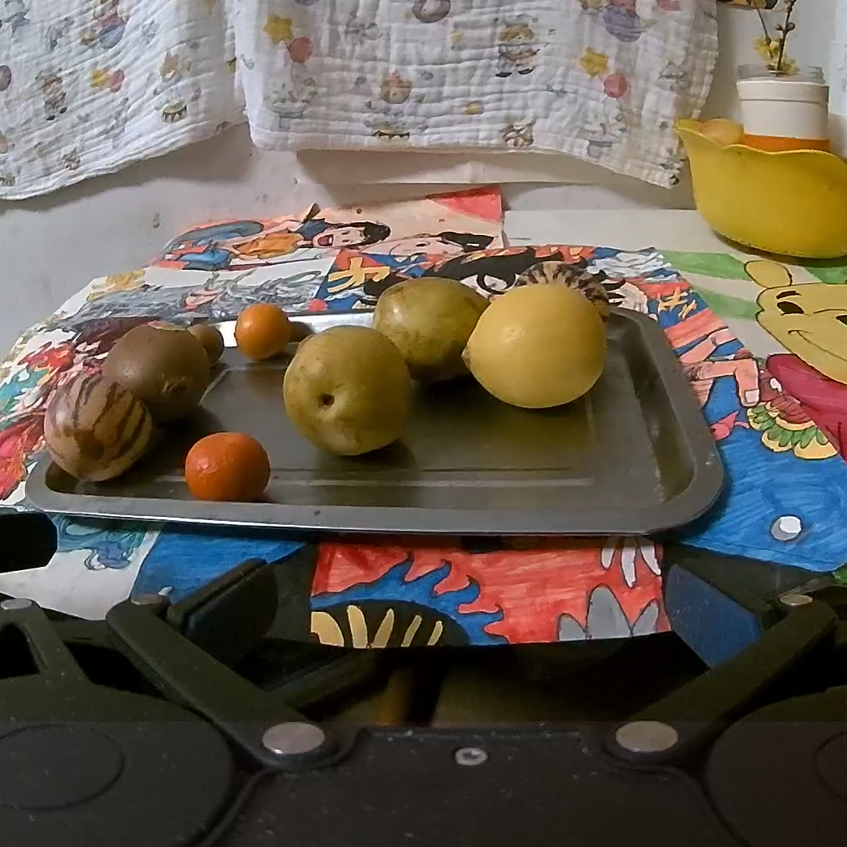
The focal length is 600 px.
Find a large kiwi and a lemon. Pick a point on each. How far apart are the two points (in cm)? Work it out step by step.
Large kiwi: at (157, 370), depth ≈ 26.7 cm
Lemon: at (535, 346), depth ≈ 25.4 cm
Offset in the image plane ≈ 18.2 cm
Depth offset = 26.7 − 25.4 = 1.3 cm
Total distance = √(offset in the image plane² + depth offset²) = √(18.2² + 1.3²) = 18.2 cm
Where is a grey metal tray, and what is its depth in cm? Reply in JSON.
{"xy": [634, 461], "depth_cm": 24.2}
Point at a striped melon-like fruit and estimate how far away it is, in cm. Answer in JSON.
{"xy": [97, 429], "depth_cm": 22.7}
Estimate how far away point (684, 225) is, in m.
0.544
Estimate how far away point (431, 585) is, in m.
0.194
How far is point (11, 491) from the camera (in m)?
0.250
